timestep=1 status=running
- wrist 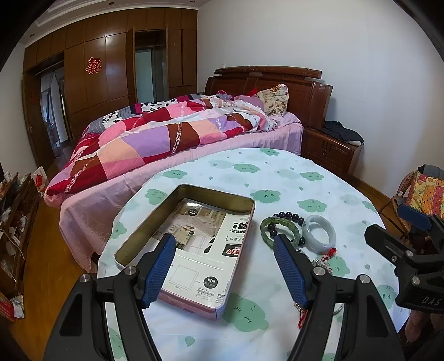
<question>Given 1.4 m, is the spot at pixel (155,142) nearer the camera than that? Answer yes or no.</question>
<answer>Yes</answer>
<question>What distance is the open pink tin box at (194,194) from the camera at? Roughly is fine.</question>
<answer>0.33 m</answer>
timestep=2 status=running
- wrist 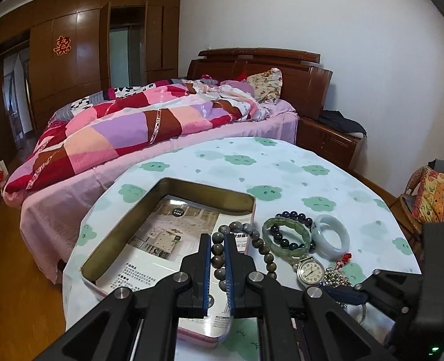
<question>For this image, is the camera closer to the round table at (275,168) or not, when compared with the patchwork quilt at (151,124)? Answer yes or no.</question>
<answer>Yes</answer>
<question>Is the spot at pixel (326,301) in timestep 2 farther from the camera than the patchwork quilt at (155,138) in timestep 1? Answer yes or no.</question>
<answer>No</answer>
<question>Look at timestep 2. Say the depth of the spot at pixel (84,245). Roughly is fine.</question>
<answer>0.20 m</answer>
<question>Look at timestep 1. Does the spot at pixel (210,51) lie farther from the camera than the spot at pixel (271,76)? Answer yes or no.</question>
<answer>Yes</answer>
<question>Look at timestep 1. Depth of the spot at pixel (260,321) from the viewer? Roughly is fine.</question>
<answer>0.16 m</answer>
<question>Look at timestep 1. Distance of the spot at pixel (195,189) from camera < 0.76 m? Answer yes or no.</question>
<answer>Yes</answer>
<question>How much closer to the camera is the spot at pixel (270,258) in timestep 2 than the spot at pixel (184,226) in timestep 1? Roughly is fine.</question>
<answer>0.15 m</answer>
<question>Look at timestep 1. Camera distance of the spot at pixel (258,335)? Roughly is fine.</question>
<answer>0.14 m</answer>
